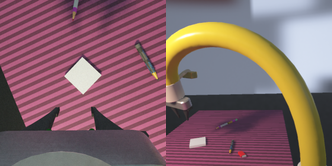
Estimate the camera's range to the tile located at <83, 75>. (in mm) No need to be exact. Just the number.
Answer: 267
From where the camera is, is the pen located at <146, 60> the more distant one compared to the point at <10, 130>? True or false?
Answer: false
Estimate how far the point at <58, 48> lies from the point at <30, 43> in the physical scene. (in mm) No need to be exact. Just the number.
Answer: 73
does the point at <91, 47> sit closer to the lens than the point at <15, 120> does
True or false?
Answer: true
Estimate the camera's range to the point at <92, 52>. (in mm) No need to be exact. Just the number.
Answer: 275
